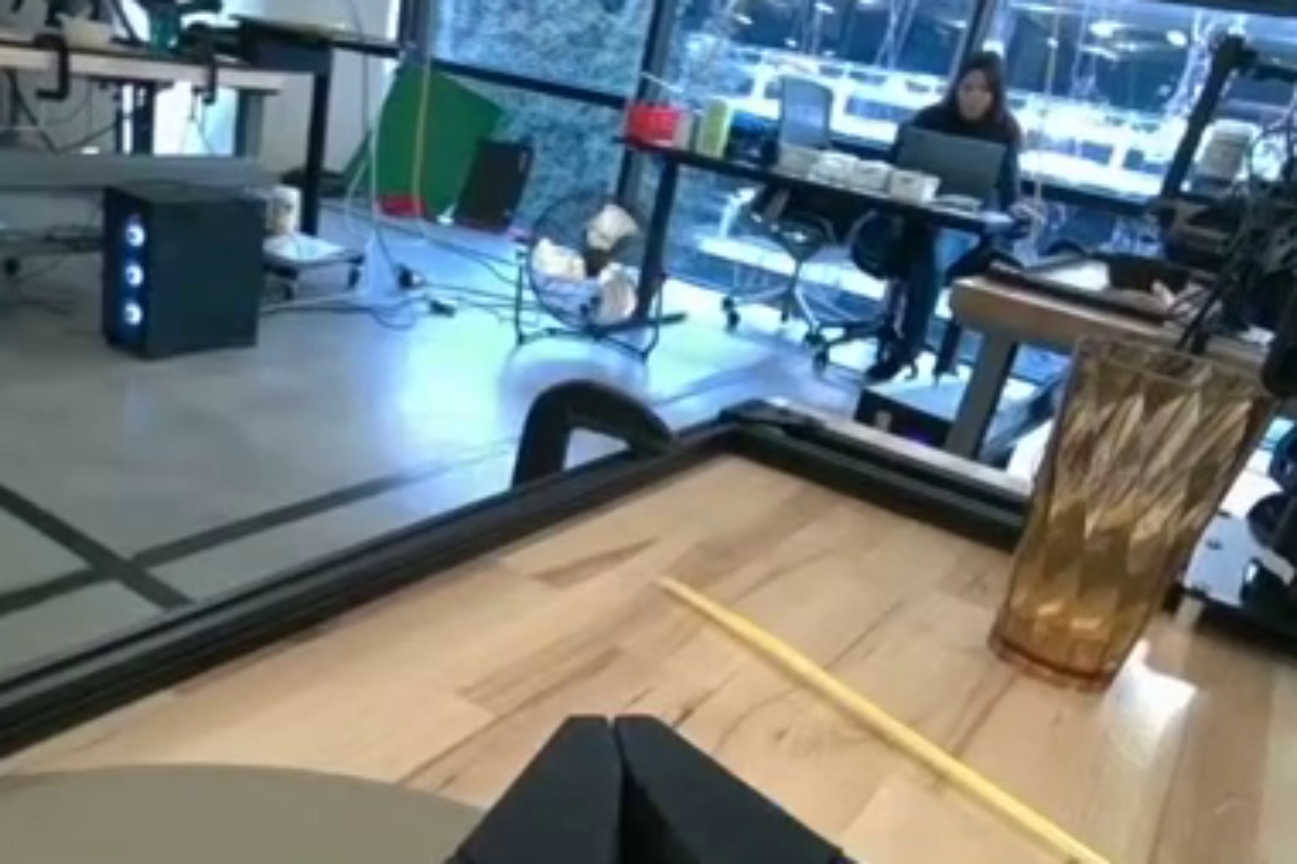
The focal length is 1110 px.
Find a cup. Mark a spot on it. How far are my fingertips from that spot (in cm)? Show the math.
Where the fingertips would meet: pixel (618, 774), depth: about 11.0 cm
Cup: pixel (1165, 411), depth: about 48.4 cm
Ahead = object depth - fingertip depth = 48.4 - 11.0 = 37.4 cm
Right of the fingertips: about 27.6 cm
Down from the fingertips: about -9.4 cm
Total distance = sqrt(ahead^2 + right^2 + down^2) = sqrt(37.4^2 + 27.6^2 + (-9.4)^2) = 47.4 cm
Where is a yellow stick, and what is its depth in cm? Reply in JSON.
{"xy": [725, 619], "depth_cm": 54.4}
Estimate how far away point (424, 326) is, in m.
4.300
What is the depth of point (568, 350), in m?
4.272
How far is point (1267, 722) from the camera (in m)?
0.546
